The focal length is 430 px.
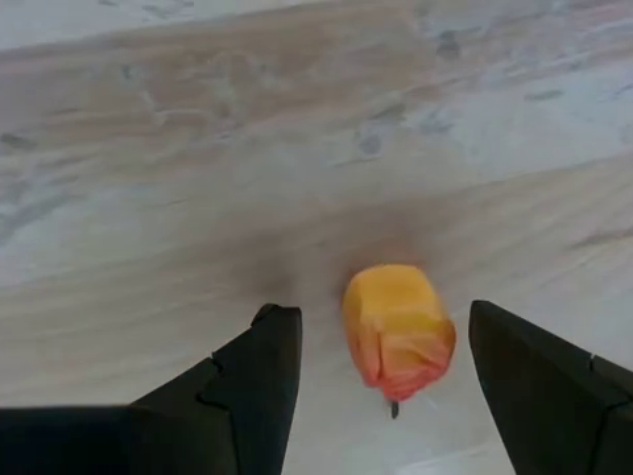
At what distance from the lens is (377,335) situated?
99 mm

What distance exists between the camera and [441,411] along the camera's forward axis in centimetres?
13.9

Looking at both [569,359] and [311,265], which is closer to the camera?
[569,359]

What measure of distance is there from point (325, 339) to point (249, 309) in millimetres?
23

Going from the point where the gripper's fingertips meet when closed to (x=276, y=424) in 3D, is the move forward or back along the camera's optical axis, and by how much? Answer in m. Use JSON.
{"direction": "back", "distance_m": 0.026}

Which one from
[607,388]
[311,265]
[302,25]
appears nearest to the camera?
[607,388]

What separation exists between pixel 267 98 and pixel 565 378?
3.10 inches

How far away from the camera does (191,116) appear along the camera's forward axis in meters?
0.09

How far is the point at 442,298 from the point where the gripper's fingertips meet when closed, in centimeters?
2.4

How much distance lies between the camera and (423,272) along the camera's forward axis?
0.385 ft

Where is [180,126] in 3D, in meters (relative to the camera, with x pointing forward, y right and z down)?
(0.094, -0.029, -0.024)

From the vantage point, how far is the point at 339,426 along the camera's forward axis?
0.441ft

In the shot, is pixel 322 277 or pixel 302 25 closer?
pixel 302 25

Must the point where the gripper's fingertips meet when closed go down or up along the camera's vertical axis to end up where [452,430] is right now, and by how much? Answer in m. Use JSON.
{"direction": "down", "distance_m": 0.047}

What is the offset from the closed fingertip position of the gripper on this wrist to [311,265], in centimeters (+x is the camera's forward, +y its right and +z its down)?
(0.3, -1.9, -1.3)

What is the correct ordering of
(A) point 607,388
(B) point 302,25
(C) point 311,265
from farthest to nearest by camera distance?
(C) point 311,265 → (B) point 302,25 → (A) point 607,388

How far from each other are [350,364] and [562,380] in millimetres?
69

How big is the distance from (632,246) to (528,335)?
2.95 inches

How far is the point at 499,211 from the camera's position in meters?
0.11

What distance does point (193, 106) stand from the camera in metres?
0.09

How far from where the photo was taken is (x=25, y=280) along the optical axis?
0.336 feet

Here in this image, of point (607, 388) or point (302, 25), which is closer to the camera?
point (607, 388)

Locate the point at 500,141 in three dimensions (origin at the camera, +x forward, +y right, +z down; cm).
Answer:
(10.7, 4.7, -2.5)

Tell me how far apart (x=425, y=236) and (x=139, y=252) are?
0.07 m

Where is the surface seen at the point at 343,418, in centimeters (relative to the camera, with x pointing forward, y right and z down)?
(13.3, 0.9, 5.7)

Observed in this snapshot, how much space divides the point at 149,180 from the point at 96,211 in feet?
0.05

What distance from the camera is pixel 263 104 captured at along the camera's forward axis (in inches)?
3.75
